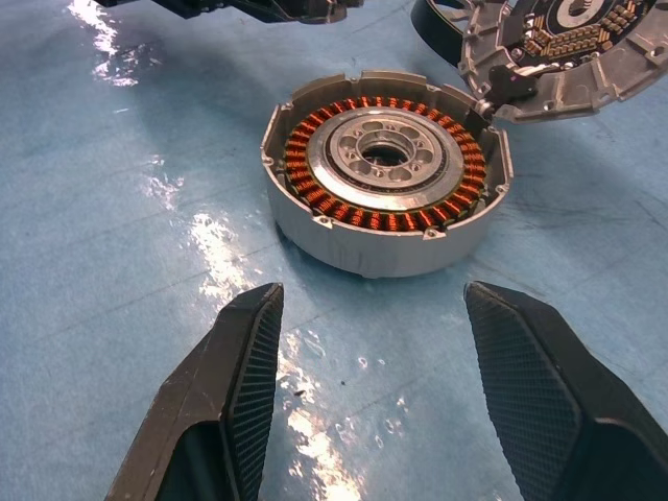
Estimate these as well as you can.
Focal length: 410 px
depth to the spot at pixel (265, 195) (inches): 7.4
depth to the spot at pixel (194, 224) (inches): 7.0
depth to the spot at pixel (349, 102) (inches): 7.4
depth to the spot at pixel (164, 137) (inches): 8.3
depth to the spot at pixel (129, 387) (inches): 5.4
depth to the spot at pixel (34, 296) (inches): 6.2
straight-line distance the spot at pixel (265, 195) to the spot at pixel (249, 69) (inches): 4.1
